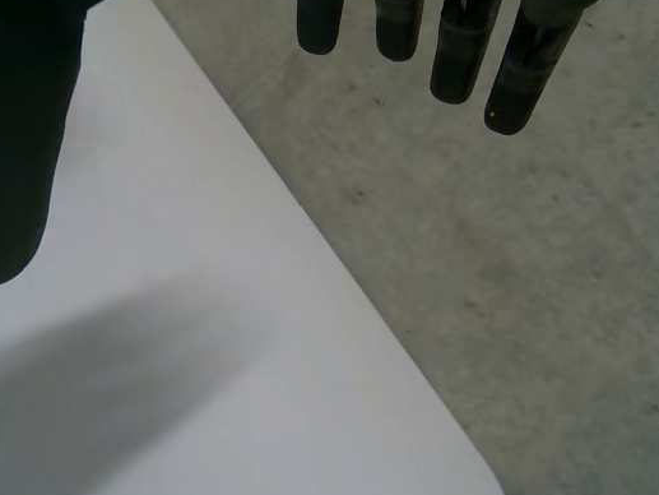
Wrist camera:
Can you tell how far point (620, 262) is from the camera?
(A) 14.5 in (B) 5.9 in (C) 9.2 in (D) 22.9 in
D
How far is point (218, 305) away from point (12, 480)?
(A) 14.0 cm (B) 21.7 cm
B
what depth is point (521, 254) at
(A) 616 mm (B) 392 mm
A
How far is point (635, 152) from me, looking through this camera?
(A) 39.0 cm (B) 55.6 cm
B
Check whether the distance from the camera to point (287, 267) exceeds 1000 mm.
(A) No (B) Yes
A
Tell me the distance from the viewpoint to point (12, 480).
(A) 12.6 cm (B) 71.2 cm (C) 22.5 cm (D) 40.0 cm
C
